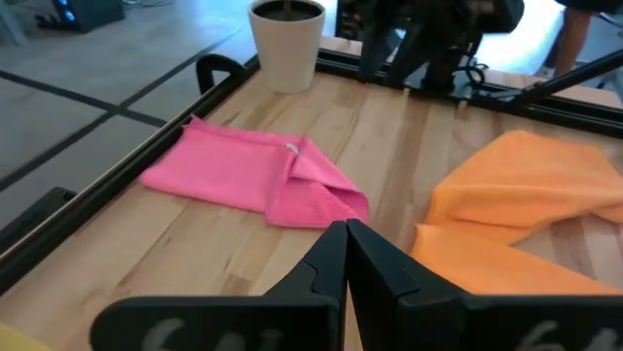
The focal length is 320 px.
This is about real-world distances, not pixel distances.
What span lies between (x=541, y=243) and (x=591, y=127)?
33.3 cm

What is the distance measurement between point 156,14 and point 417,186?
3728mm

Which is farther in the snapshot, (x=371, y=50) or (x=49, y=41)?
(x=49, y=41)

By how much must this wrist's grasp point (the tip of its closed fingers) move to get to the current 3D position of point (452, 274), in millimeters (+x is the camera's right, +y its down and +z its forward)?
(131, 79, 212)

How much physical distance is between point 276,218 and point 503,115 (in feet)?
1.589

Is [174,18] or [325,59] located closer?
[325,59]

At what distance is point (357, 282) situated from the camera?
8.6cm

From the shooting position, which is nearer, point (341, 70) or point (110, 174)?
point (110, 174)

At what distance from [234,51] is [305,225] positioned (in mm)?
2667

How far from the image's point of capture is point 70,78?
2258 mm

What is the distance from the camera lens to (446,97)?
60.3 centimetres

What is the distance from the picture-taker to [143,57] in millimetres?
2554

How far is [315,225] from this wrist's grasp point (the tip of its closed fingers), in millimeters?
276

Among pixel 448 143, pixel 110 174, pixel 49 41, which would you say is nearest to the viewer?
pixel 110 174

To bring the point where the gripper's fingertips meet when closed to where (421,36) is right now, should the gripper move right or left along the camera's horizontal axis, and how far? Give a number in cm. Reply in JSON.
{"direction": "right", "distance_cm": 8.9}

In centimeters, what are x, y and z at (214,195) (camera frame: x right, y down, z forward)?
(-12.9, 2.2, 40.8)

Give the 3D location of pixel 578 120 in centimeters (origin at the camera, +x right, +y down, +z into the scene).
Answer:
(48.0, -10.6, 56.6)

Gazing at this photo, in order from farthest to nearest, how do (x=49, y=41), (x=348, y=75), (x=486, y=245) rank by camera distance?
(x=49, y=41) > (x=348, y=75) > (x=486, y=245)

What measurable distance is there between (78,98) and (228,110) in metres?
2.115

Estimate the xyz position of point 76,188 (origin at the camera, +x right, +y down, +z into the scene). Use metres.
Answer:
(-1.155, 0.049, 1.515)

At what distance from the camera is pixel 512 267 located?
1.128 ft

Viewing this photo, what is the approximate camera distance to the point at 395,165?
477 mm

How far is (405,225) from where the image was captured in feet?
1.304

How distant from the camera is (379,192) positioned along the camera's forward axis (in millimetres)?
436

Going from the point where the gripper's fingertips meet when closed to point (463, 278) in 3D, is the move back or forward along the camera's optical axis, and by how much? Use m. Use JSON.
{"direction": "forward", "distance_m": 0.212}

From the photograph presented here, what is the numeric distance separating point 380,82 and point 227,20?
121.80 inches

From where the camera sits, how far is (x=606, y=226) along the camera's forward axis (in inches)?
16.14
